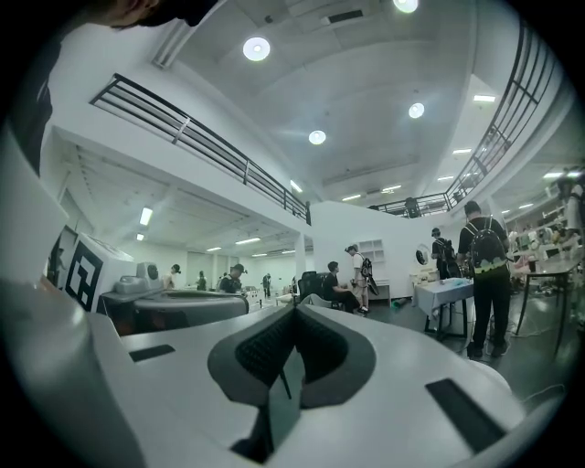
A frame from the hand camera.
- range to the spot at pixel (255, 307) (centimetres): 272.2
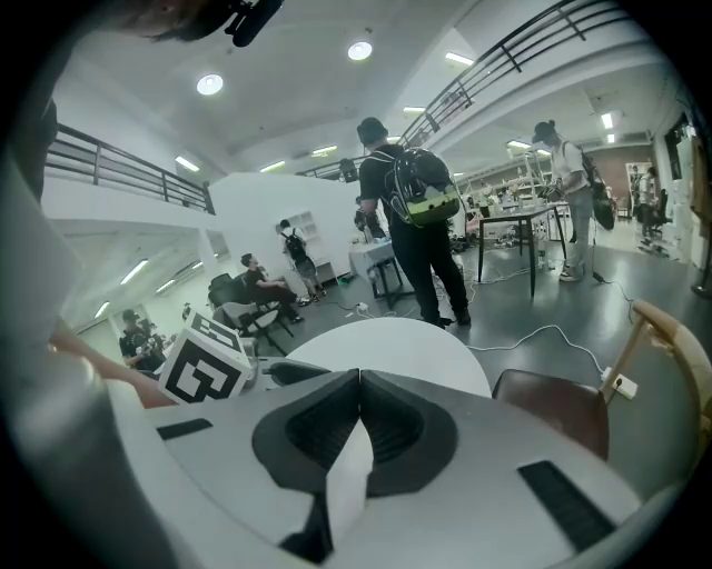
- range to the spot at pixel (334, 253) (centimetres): 457.1
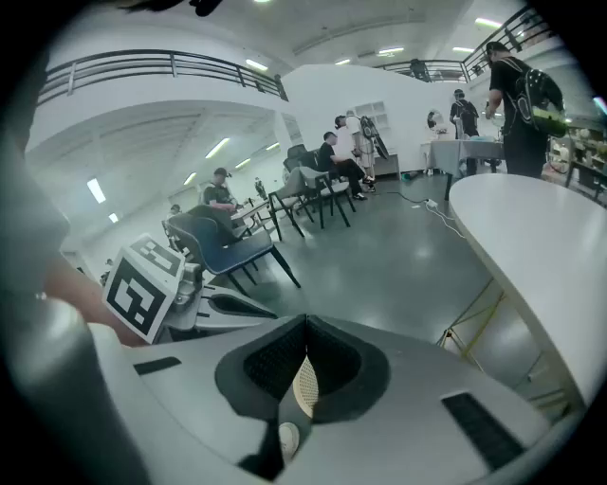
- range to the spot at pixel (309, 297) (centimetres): 101.4
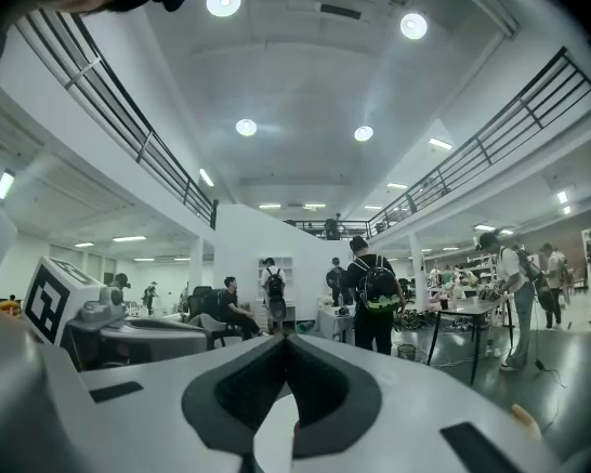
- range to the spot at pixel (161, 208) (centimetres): 250.3
